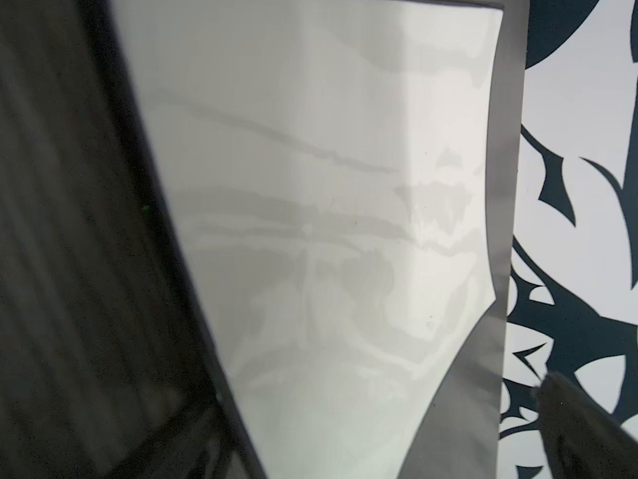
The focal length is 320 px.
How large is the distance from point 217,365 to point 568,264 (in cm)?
50.7

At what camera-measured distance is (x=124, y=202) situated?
0.262 feet

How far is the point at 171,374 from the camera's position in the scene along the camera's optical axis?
0.315 ft

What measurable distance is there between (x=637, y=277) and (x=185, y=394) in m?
0.535

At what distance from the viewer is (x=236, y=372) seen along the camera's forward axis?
0.337 ft

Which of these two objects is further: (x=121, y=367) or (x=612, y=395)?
(x=612, y=395)

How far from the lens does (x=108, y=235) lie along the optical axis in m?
0.079

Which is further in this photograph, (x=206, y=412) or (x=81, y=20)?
(x=206, y=412)

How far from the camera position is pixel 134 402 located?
3.59 inches

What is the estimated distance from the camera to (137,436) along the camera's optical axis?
9.3 cm

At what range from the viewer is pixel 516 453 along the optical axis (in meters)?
0.636

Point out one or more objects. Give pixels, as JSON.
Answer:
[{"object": "white plate", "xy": [311, 184]}]

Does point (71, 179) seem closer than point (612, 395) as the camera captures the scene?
Yes

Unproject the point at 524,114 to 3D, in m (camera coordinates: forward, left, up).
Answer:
(0.378, -0.274, 0.156)

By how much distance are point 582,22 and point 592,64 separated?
45mm

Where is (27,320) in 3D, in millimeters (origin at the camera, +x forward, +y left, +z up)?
(74, 52, -13)

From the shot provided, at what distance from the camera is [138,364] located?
0.294ft

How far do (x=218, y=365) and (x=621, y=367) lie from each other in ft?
1.998
